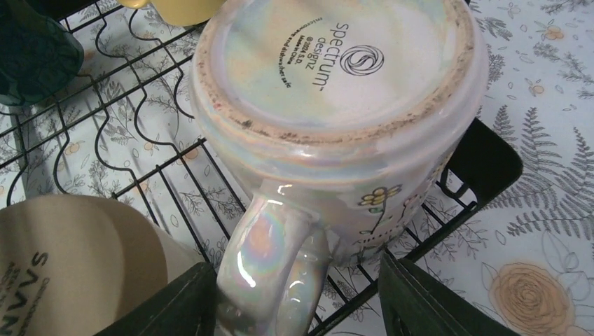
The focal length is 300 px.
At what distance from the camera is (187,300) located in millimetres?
67

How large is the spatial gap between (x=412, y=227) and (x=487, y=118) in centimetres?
10.8

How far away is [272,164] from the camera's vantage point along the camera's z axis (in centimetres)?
7.2

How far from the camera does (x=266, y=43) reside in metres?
0.090

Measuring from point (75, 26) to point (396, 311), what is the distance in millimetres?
415

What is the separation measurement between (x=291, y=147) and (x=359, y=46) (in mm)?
40

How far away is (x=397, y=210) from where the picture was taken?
0.095 meters

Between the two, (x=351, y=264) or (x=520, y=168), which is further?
(x=351, y=264)

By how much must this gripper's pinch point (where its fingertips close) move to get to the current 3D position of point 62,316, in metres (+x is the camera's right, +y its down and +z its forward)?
(-0.079, 0.014, 0.002)

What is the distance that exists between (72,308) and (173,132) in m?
0.182

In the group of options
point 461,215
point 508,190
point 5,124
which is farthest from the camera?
point 5,124

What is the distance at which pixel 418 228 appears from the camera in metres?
0.196

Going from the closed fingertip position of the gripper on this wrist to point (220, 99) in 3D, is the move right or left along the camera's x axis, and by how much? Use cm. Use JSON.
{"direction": "left", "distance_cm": 2.2}

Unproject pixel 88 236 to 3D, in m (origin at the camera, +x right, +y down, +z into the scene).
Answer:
(-0.077, 0.024, 0.109)

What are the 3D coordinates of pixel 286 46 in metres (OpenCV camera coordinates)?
(-0.004, -0.037, 0.089)

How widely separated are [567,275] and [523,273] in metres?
0.023

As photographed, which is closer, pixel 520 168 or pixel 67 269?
pixel 67 269

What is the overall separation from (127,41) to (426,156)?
347mm

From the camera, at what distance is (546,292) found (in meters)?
0.171

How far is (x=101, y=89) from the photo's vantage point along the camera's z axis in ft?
0.950

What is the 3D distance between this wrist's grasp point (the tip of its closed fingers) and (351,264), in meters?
0.088

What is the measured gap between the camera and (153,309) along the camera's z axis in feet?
0.205

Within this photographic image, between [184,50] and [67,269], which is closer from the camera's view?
[67,269]

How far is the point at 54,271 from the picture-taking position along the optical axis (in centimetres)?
10.5

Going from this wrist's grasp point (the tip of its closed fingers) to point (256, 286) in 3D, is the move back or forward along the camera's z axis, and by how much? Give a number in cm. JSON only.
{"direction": "back", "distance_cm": 1.7}

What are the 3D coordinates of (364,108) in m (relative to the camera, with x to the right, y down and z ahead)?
(0.016, -0.015, 0.074)

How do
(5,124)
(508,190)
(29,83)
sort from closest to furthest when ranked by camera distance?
(508,190) → (29,83) → (5,124)
